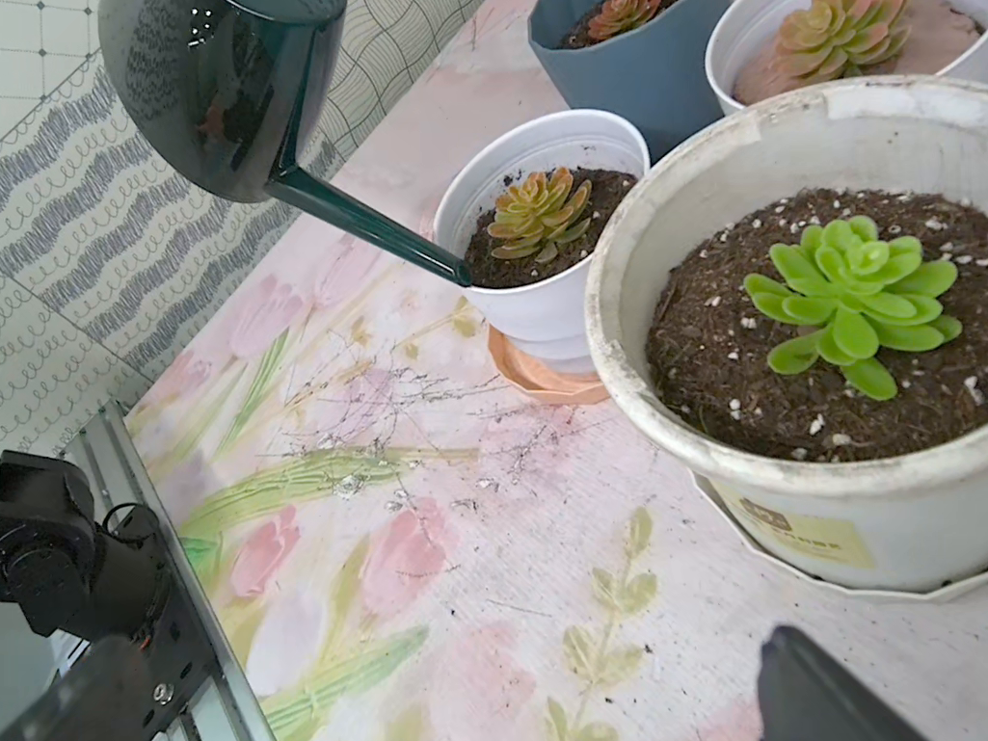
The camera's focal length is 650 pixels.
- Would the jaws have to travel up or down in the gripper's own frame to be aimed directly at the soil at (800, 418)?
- To aim directly at the soil at (800, 418), the end effector must shift, in its own frame, down.
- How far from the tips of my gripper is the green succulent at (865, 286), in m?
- About 0.199 m.
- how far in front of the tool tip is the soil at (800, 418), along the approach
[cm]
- I'd say 12.7 cm.
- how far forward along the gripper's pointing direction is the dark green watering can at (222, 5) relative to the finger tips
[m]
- 0.284 m along the approach axis.
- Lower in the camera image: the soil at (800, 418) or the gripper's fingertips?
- In the camera image, the gripper's fingertips appear lower than the soil at (800, 418).
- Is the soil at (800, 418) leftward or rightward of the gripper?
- My answer: right.
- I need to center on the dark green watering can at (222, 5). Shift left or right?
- Hmm, left.
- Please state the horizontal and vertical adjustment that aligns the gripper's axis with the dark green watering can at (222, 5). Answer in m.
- It's 0.112 m left and 0.065 m up in the gripper's frame.
